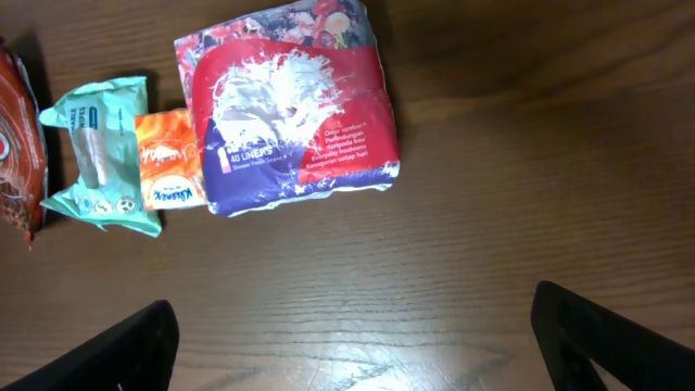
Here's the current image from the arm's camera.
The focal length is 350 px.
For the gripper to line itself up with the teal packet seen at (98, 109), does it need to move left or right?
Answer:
left
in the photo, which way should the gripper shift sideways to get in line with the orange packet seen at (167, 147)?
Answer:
left
